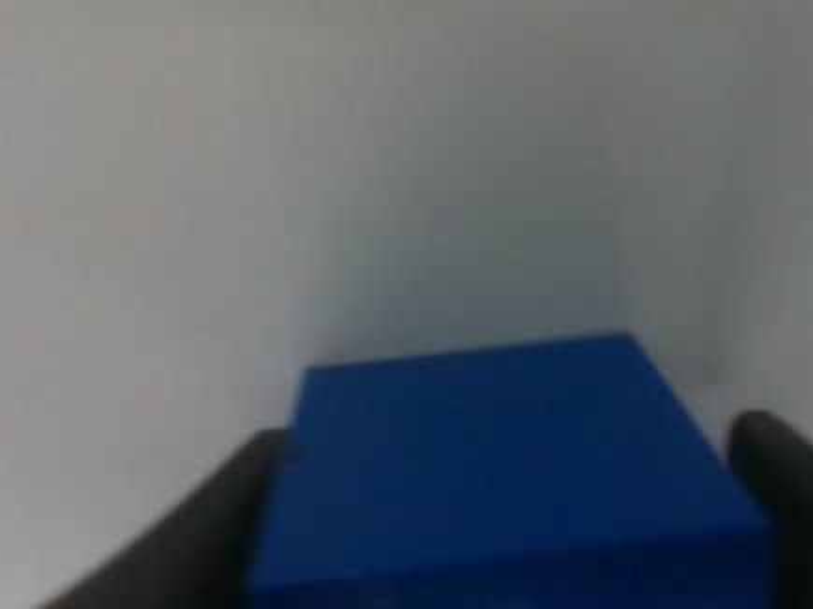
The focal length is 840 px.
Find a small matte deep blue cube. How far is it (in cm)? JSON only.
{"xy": [503, 479], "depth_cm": 9.8}
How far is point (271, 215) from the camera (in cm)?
12.0
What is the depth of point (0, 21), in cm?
11.0
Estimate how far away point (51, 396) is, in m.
0.123
